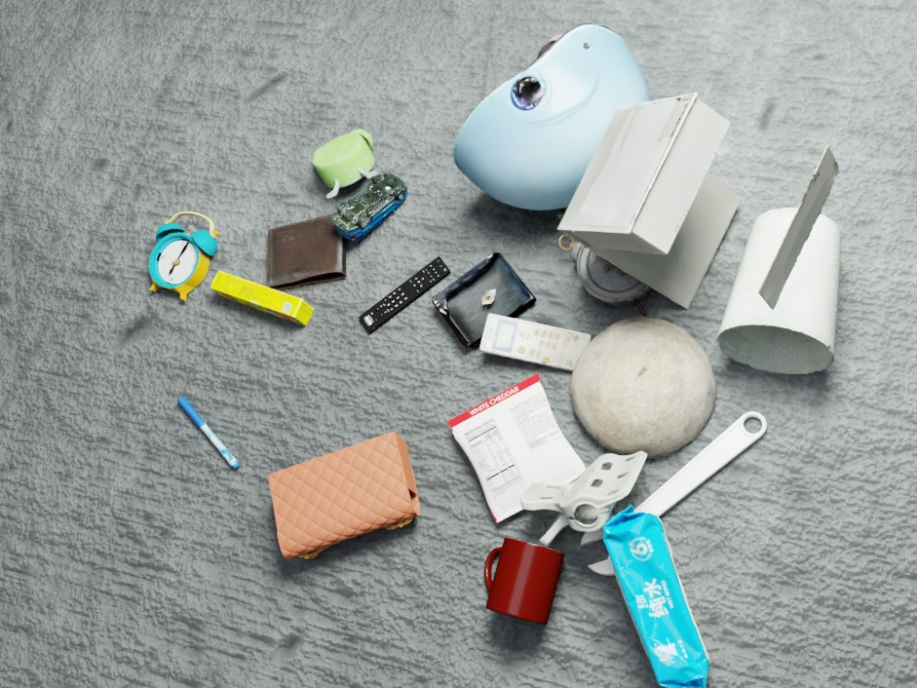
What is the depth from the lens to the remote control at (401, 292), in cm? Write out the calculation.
Edges: (362, 326), (445, 264)
Real size parallel to the image plane ≈ 14.2 cm
Apparent size = √((445 - 362)² + (326 - 264)²) = 104 px
Focal length ≈ 890 px
Depth = focal length · real size / apparent size = 890 · 14.2 / 104 = 121.5 cm
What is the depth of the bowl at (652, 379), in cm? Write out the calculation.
Edges: (569, 387), (717, 387)
Real size parallel to the image plane ≈ 17.6 cm
Apparent size = 717 - 569 = 148 px
Depth = focal length · real size / apparent size = 890 · 17.6 / 148 = 105.8 cm
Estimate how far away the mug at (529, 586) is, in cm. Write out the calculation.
Edges: (529, 542), (510, 616)
Real size parallel to the image plane ≈ 8.9 cm
Apparent size = √((529 - 510)² + (616 - 542)²) = 76 px
Depth = focal length · real size / apparent size = 890 · 8.9 / 76 = 104.2 cm
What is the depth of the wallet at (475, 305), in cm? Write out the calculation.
Edges: (449, 326), (517, 274)
Real size parallel to the image plane ≈ 11.3 cm
Apparent size = √((517 - 449)² + (326 - 274)²) = 86 px
Depth = focal length · real size / apparent size = 890 · 11.3 / 86 = 116.9 cm
